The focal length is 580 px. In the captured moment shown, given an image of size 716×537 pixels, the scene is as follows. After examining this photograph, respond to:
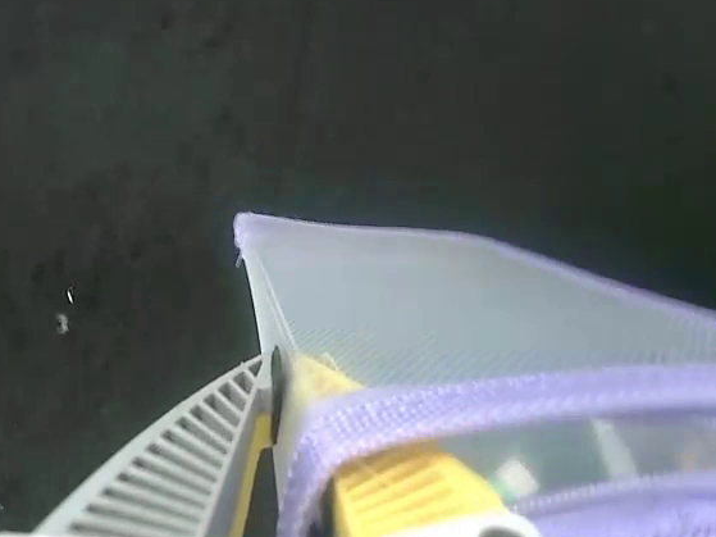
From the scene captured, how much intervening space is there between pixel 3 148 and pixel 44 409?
142mm

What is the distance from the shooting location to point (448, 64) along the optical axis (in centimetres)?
32.8

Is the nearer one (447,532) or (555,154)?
(447,532)

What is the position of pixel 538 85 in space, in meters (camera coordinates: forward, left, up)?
(0.327, -0.100, 0.102)

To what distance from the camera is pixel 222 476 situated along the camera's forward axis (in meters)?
0.091

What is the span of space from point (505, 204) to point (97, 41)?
0.244 m

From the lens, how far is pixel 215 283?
301mm

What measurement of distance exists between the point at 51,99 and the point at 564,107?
0.282m

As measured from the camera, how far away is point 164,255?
0.303 metres

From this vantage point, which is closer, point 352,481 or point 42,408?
point 352,481

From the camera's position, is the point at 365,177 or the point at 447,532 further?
the point at 365,177

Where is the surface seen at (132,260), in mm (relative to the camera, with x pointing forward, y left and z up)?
(302, 118, 4)

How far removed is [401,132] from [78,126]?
0.176 m

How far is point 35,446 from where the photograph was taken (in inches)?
11.18

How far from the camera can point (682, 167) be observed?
320 millimetres

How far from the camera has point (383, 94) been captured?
32.3 centimetres

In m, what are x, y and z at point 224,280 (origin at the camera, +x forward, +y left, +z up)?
(0.301, 0.069, -0.006)

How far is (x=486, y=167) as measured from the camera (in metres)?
0.317

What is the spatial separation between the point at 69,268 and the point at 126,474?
0.790 ft

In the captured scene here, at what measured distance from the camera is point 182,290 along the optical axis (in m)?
0.300

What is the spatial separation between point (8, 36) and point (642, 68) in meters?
0.357
